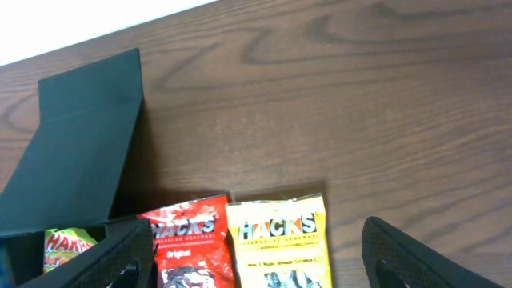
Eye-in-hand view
Where is the red packet at 189,223 left-right relative to the gripper fingers, and how far? Tell me briefly.
Answer:
Taken left-right from the claw, the red packet at 189,223 is located 3.2 inches left.
Fingertips to the yellow packet at 276,227, what's the distance? Tell me briefly.
Answer:
Right now, the yellow packet at 276,227 is 8.2 inches from the gripper tips.
how far do the fingers have to go forward to get to the red packet at 189,223
Tell me briefly.
Answer:
The approach-axis offset between the TCP and the red packet at 189,223 is 7.1 inches.
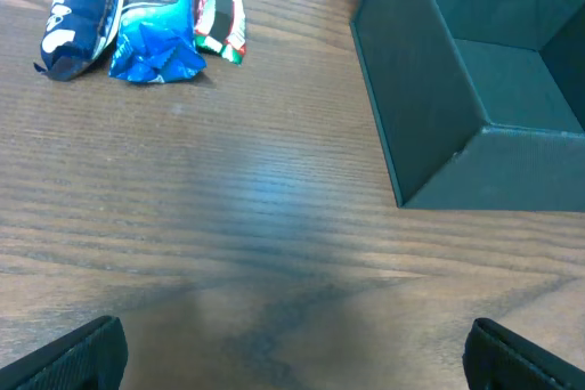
Where is the blue pack at 82,21 left-right relative to the gripper fingers, and how far? Tell me briefly.
Answer:
Taken left-right from the claw, the blue pack at 82,21 is located 4.6 inches left.
how far do the fingers have to go forward to get to the blue pack at 82,21
Tell me briefly.
Answer:
The approach-axis offset between the TCP and the blue pack at 82,21 is 6.3 inches.
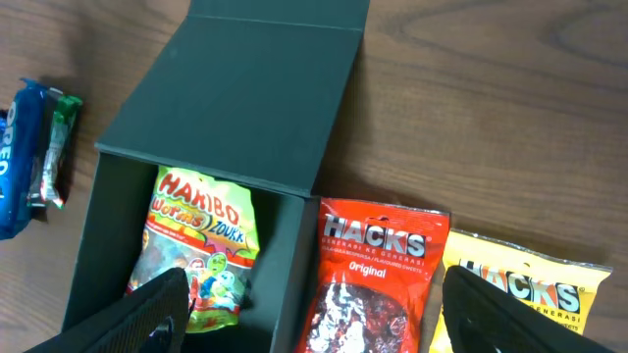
Where is the yellow packet at 550,282 left-right relative to the gripper fingers, and how far? Tell me briefly.
Answer:
Taken left-right from the claw, the yellow packet at 550,282 is located 7.5 inches right.
how far do the fingers have to go forward to get to the yellow packet at 550,282
Tell me briefly.
Answer:
The approach-axis offset between the TCP and the yellow packet at 550,282 is 4.9 inches.
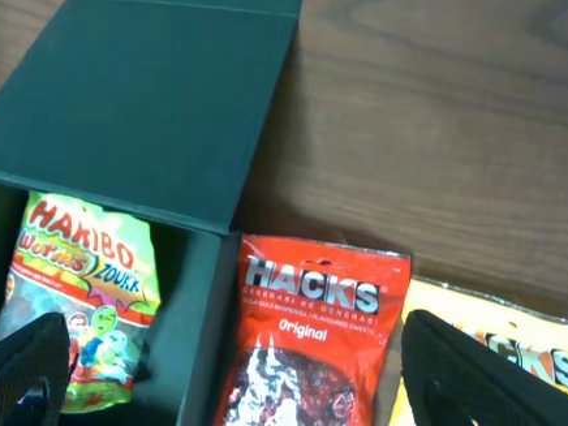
Where is the yellow packet at 559,347 left-right relative to the gripper fingers, and how far? Tell me briefly.
Answer:
Taken left-right from the claw, the yellow packet at 559,347 is located 7.8 inches right.
how far do the fingers have to go forward to get to the red packet at 321,289
Tell me briefly.
Answer:
The approach-axis offset between the TCP and the red packet at 321,289 is 6.2 inches.
